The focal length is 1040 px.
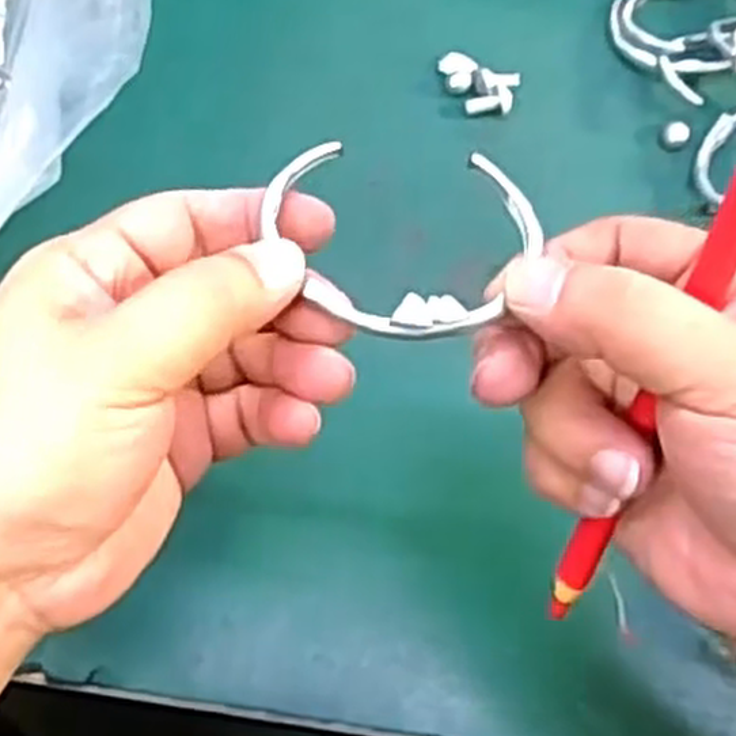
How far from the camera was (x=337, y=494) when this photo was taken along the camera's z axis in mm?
356

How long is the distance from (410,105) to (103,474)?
259 millimetres

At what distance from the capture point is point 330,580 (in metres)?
0.346

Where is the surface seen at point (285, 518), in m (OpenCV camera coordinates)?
(-0.028, 0.050, 0.352)

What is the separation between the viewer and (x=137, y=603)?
0.334 metres

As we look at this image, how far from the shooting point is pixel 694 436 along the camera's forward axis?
0.769ft

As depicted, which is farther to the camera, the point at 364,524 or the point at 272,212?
the point at 364,524

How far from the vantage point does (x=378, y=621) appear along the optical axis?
341mm

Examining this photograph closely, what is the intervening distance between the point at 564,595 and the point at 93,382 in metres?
0.148

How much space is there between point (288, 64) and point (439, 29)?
0.065 meters

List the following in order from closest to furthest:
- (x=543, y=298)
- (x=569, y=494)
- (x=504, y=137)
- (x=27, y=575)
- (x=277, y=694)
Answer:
(x=27, y=575)
(x=543, y=298)
(x=569, y=494)
(x=277, y=694)
(x=504, y=137)

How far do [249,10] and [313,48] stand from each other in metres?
0.033

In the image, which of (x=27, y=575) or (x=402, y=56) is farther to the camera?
(x=402, y=56)

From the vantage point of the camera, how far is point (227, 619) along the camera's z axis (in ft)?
1.100

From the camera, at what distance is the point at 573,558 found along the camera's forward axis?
0.952 ft

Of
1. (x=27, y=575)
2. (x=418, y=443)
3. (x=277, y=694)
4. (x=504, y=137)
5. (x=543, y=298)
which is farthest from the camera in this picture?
(x=504, y=137)

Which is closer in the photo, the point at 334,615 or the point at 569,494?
the point at 569,494

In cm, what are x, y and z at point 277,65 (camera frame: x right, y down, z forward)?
(-3.8, -12.6, 42.6)

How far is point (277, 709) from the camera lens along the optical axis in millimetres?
323

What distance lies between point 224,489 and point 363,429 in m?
0.052

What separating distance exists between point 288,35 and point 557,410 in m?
0.237

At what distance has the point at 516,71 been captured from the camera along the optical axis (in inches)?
17.04

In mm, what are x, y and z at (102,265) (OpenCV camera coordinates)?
(-63, -24, 241)
